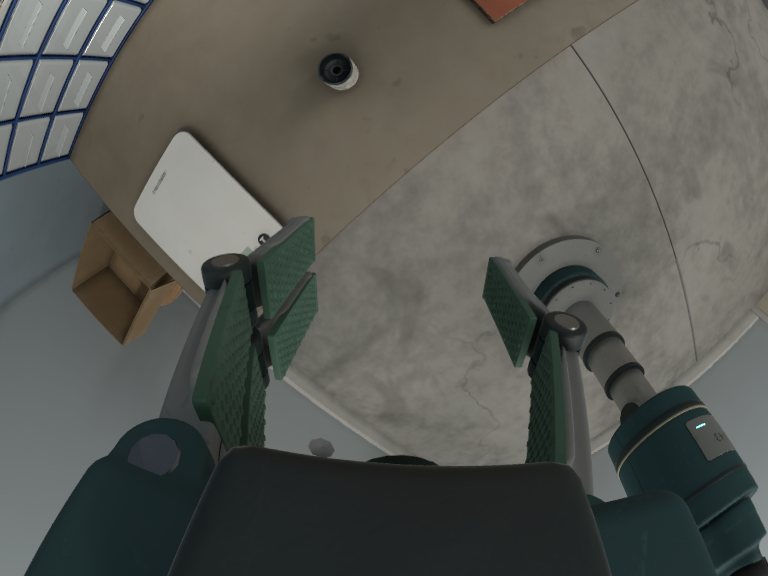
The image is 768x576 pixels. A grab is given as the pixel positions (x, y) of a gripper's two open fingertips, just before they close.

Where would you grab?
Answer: [[322, 90], [358, 54]]

